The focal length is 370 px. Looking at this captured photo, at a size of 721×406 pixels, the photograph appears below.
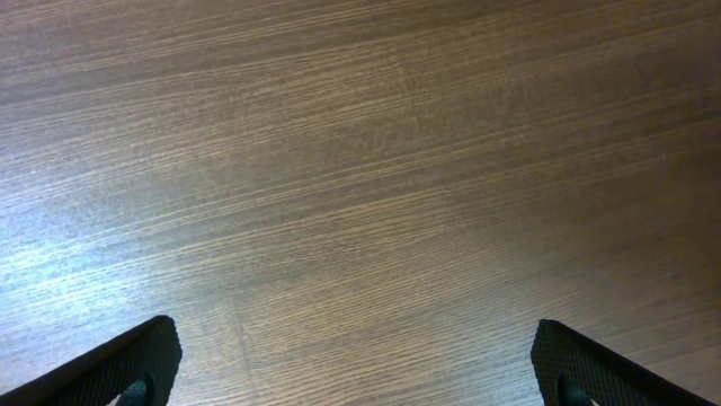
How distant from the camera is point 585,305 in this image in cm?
28.0

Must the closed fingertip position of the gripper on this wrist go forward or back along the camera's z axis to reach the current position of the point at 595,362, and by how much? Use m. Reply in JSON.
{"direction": "back", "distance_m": 0.024}

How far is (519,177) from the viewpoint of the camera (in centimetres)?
27.9

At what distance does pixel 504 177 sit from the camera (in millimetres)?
278

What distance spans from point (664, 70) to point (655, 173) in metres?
0.08

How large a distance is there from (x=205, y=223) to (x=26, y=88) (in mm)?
160

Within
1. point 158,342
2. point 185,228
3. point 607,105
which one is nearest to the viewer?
point 158,342

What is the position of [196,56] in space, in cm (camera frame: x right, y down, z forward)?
(-11.8, -10.6, 26.7)

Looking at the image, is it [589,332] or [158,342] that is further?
[589,332]

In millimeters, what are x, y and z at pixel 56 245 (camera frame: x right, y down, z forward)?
(-215, 31, 259)

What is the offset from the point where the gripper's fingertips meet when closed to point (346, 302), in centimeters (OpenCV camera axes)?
(-0.8, 4.0, 17.5)

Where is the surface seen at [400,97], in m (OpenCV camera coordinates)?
(0.033, -0.078, 0.275)

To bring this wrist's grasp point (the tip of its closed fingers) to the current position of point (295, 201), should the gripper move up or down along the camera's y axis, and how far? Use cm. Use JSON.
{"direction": "up", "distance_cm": 3.5}

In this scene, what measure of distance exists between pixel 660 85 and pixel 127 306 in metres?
0.44

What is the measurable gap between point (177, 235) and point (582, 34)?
0.34 meters

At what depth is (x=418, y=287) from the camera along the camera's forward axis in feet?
0.90

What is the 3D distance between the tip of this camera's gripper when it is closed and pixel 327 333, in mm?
185

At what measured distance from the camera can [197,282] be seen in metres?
0.26

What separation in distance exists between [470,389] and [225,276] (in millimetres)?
200

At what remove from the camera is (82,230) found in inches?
10.23

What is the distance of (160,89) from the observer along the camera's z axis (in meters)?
0.27

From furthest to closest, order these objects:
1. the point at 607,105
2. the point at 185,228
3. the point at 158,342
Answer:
the point at 607,105 > the point at 185,228 > the point at 158,342

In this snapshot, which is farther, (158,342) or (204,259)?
(204,259)

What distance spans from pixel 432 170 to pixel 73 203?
26.1 cm

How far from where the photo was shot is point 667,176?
28.6 centimetres

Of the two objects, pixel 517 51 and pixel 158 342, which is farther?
pixel 517 51

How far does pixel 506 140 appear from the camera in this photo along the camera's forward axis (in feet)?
0.92
